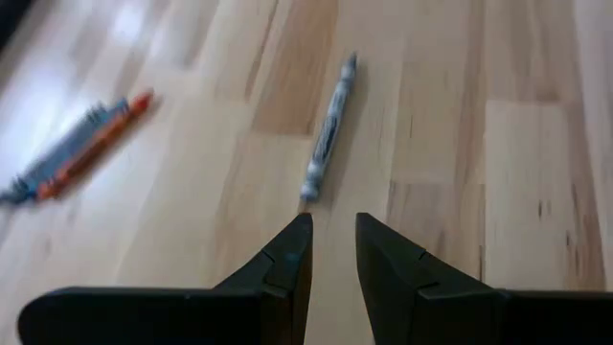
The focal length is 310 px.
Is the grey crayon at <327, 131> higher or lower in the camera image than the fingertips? higher
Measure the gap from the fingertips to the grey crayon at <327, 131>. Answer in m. 0.071 meters
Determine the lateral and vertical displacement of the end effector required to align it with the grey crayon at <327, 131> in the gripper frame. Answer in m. 0.001 meters to the left, then 0.020 meters up
